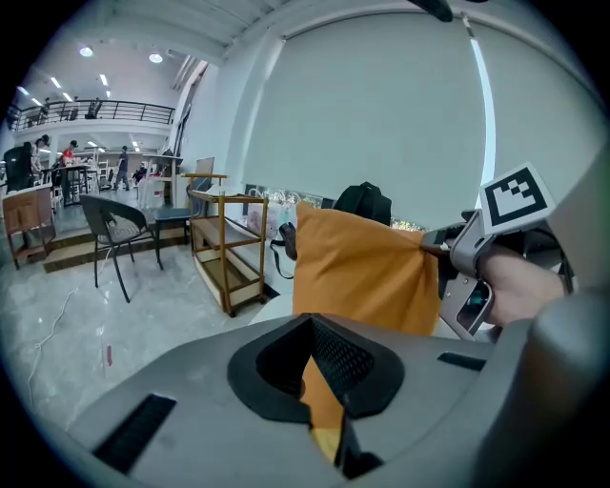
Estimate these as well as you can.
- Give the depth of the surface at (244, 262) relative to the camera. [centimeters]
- 102.2 centimeters
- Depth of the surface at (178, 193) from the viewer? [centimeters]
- 160.1 centimeters
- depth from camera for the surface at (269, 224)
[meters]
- 0.978 meters
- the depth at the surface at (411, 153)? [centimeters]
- 56.4 centimeters
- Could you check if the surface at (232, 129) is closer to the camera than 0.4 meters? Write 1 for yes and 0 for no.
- 0
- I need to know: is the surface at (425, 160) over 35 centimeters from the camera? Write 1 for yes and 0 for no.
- 1
